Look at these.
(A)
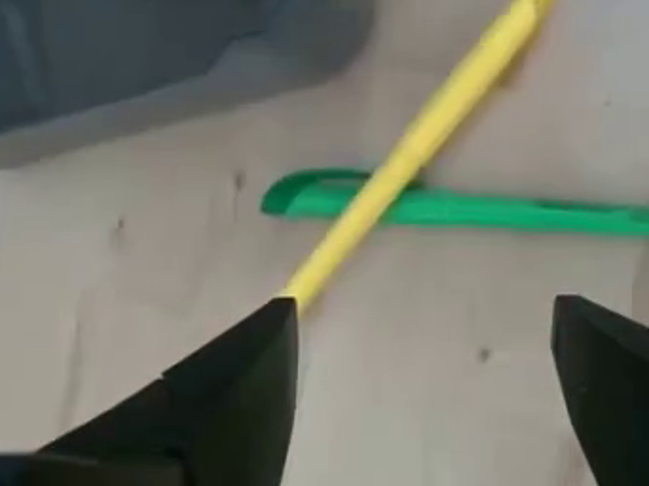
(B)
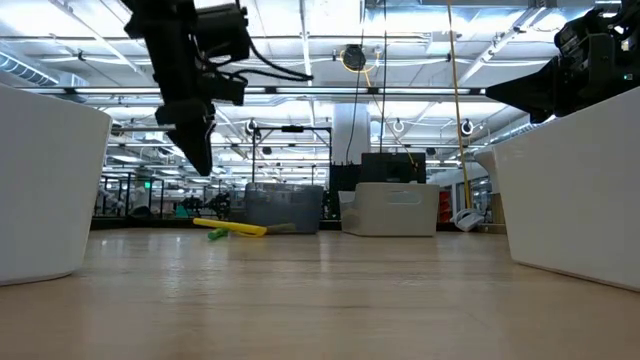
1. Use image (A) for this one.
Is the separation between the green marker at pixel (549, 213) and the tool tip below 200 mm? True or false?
True
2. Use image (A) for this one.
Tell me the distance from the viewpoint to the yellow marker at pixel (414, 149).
198 mm
